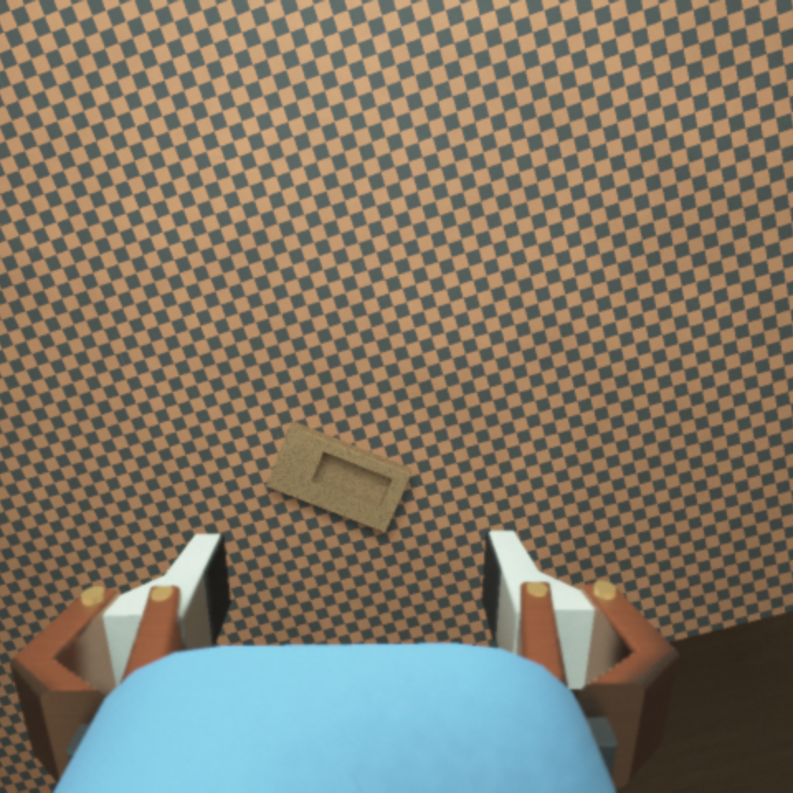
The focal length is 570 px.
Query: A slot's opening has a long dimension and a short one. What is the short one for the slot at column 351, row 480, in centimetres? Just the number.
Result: 2
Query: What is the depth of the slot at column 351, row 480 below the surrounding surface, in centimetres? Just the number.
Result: 1
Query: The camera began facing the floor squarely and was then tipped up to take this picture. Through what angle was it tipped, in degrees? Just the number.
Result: 14
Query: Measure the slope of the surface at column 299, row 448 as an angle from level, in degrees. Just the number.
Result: 0
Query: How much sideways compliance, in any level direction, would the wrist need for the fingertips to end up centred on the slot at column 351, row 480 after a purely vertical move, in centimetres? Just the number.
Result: 6
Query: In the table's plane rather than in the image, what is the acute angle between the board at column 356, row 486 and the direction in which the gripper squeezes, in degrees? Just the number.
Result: 23
